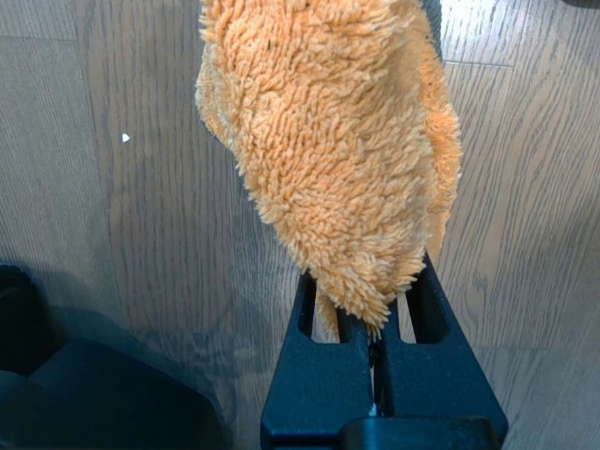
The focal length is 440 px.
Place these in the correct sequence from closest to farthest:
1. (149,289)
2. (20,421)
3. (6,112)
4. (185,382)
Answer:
(20,421)
(6,112)
(149,289)
(185,382)

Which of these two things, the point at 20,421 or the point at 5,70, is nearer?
the point at 20,421

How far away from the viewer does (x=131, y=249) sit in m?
0.466

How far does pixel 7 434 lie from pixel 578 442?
2.202 feet

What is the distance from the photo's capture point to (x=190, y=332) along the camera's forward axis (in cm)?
50.9

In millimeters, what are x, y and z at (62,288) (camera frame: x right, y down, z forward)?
(-262, 70, 491)

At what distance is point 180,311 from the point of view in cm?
49.7

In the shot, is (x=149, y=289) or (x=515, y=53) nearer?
(x=515, y=53)

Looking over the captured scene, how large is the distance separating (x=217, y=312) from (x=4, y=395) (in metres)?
0.218

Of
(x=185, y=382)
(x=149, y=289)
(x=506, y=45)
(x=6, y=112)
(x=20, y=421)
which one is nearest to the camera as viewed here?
(x=20, y=421)

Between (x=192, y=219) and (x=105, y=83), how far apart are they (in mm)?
147

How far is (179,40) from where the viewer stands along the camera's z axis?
0.377 metres

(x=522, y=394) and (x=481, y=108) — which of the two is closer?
(x=481, y=108)

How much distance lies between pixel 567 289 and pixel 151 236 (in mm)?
459

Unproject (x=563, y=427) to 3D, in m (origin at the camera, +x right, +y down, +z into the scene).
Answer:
(0.360, 0.277, 0.573)

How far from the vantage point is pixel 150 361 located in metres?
0.533

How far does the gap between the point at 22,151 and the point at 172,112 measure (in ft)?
0.506

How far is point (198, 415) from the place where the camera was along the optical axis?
0.515m

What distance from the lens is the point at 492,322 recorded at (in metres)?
0.500

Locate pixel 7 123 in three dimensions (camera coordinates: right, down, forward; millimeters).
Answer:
(-272, -95, 415)

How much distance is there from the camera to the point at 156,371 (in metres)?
0.505

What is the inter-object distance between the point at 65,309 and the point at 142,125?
0.242 meters

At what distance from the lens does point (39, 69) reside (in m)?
0.393
